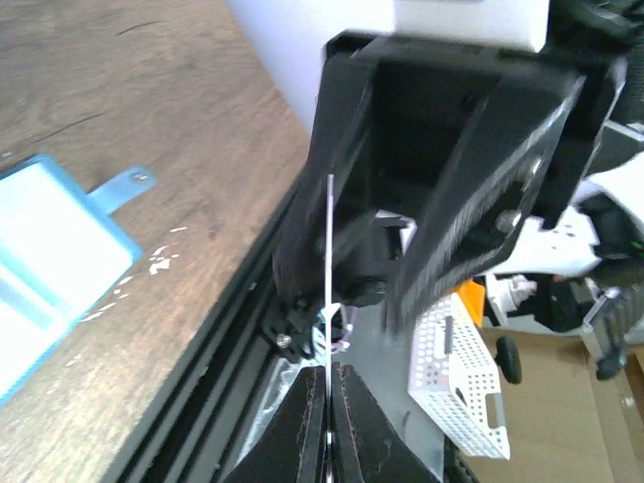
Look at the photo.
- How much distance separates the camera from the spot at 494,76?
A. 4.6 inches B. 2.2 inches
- A. 4.6 inches
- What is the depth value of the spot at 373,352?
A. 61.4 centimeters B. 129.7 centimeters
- A. 61.4 centimeters
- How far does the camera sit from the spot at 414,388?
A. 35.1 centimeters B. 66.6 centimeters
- B. 66.6 centimeters
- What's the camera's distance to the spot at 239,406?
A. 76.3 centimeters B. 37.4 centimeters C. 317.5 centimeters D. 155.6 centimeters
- B. 37.4 centimeters
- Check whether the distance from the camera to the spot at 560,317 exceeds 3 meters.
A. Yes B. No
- B. No
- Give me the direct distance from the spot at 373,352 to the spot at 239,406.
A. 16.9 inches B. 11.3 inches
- B. 11.3 inches
